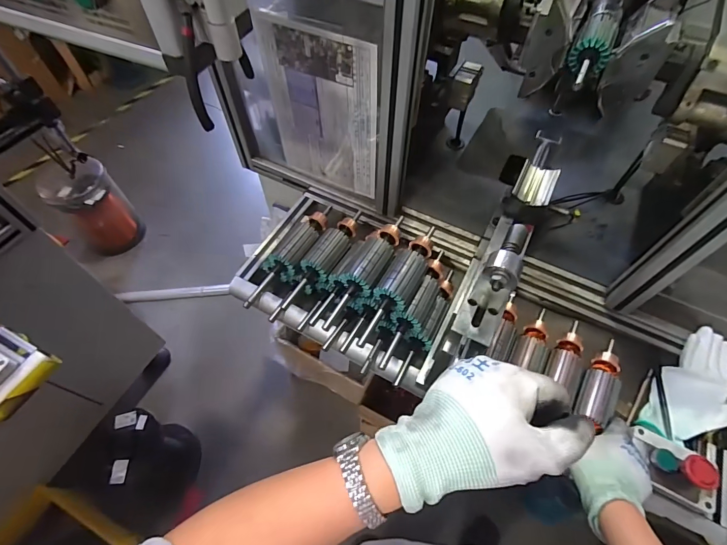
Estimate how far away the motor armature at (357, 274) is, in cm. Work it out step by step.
Edges: (401, 217), (323, 329)
Actual span ≈ 20.9 cm
Span in pixels = √((401 − 323)² + (329 − 217)²) = 136 px
Focal length ≈ 370 px
Depth = focal length × actual span / span in pixels = 370 × 20.9 / 136 = 56.9 cm
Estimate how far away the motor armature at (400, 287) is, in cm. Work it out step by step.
Edges: (433, 227), (360, 347)
Actual span ≈ 21.3 cm
Span in pixels = √((433 − 360)² + (347 − 227)²) = 140 px
Depth = focal length × actual span / span in pixels = 370 × 21.3 / 140 = 56.3 cm
